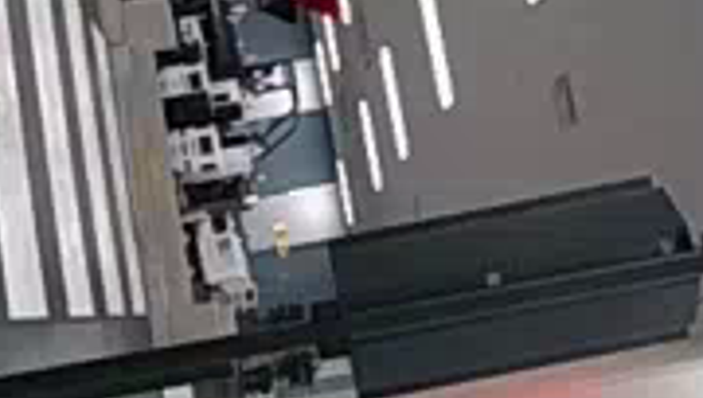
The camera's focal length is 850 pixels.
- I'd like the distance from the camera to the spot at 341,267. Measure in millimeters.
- 1751 mm.
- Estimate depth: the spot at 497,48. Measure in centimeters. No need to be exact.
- 556 cm.
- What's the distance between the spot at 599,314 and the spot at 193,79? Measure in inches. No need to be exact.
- 264 in.
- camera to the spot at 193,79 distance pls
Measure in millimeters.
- 8010 mm.
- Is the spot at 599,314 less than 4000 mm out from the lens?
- Yes.
